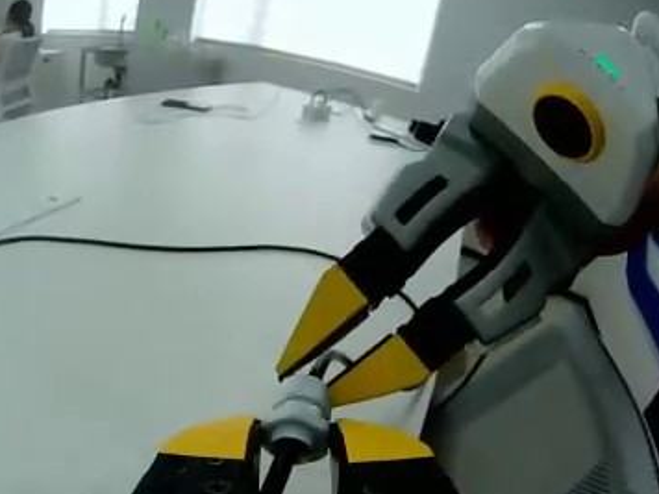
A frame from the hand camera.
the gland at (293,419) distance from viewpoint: 11 cm.
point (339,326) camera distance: 15 cm.
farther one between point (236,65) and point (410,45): Point (236,65).
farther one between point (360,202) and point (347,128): Point (347,128).
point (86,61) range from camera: 278 cm.
